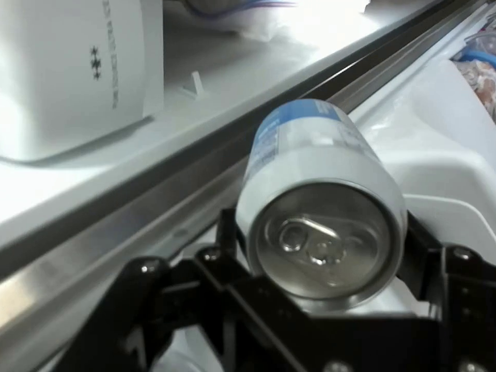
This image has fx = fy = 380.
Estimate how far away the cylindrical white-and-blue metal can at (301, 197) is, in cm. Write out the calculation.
Physical size ≈ 6.5 cm
Edges: (243, 181), (406, 227)
Size in pixels = sqrt((406 - 243)^2 + (227 - 181)^2) = 169 px
Distance from the camera = focal length * physical size / size in pixels = 380 * 6.5 / 169 = 14.6 cm
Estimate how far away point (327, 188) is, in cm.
13.8
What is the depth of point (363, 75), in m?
0.562
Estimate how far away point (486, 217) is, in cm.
30.3
